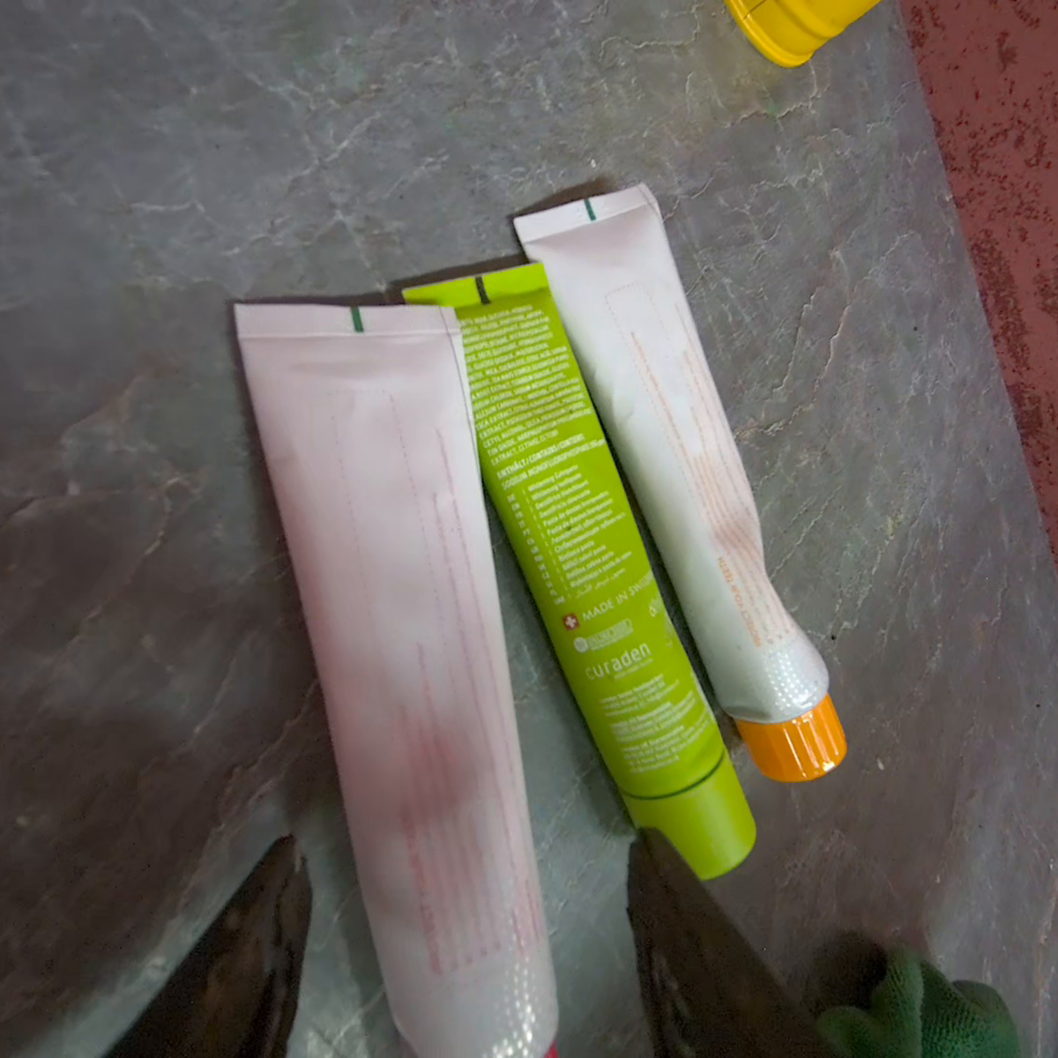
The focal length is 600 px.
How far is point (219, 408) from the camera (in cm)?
12.0
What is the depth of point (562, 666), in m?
0.15
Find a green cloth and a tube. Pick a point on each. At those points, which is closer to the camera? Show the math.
Green cloth: pixel (925, 1019), depth ~ 19.6 cm
Tube: pixel (354, 376), depth ~ 12.7 cm
Comparison: 12.7 < 19.6
Closer to the camera: tube
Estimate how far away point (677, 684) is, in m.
0.14
